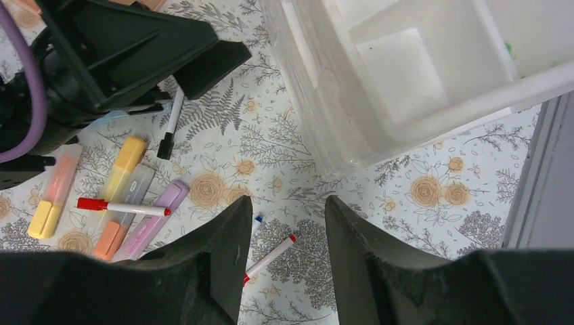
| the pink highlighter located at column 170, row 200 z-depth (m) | 0.345 |
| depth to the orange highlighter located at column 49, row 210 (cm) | 33.8 |
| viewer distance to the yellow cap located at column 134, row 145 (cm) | 35.2 |
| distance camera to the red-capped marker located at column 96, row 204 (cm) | 33.1 |
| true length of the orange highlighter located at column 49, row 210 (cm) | 11.5 |
